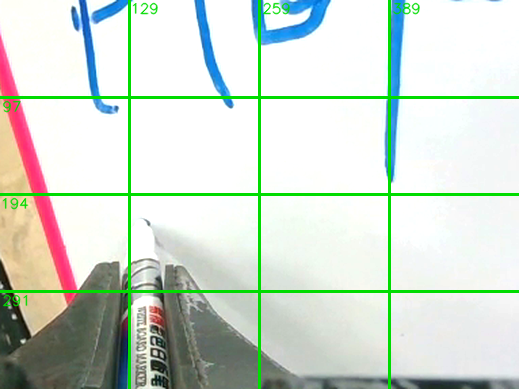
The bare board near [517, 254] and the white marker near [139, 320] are 0.108 m apart.
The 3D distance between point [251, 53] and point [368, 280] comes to 0.073 m.
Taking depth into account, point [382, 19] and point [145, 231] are 0.086 m apart.
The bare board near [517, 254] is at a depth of 0.171 m.
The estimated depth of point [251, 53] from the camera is 0.158 m.
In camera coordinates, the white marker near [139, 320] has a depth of 0.112 m.
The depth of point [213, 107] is 0.165 m.
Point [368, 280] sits 0.179 m from the camera.
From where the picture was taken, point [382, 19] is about 0.152 m away.
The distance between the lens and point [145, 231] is 0.172 m.
